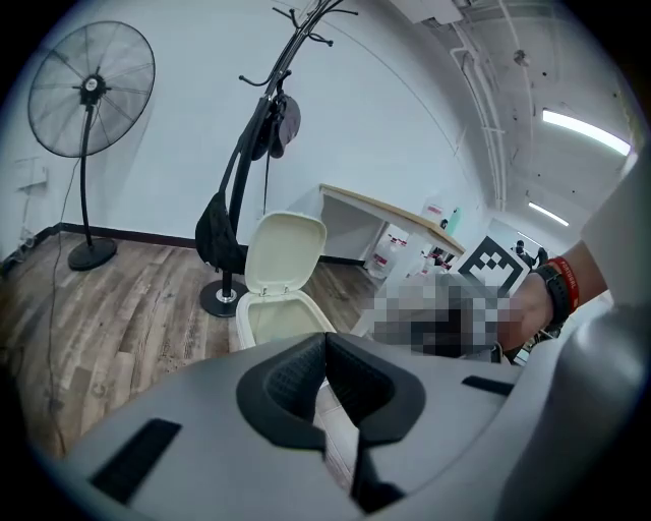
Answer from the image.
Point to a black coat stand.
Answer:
[242, 183]
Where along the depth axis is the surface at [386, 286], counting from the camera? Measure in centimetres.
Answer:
Roughly 67.8 centimetres from the viewpoint.
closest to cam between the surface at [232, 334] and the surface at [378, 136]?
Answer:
It looks like the surface at [232, 334] is nearer.
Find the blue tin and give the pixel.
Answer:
I can't answer that: there isn't a blue tin in the photo.
